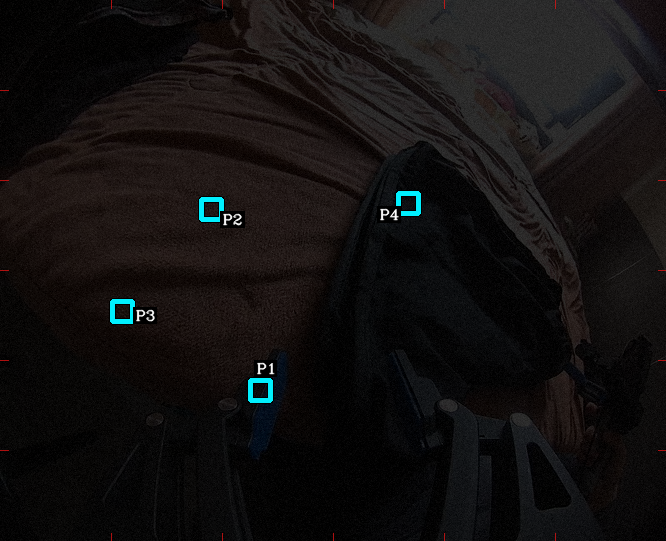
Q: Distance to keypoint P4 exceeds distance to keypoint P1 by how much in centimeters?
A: 13.7 centimetres
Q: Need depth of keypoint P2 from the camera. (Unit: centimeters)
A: 13.2 centimetres
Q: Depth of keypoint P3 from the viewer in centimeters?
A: 8.9 centimetres
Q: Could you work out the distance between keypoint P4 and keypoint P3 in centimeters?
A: 22.9 centimetres
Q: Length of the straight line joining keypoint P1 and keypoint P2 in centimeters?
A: 10.7 centimetres
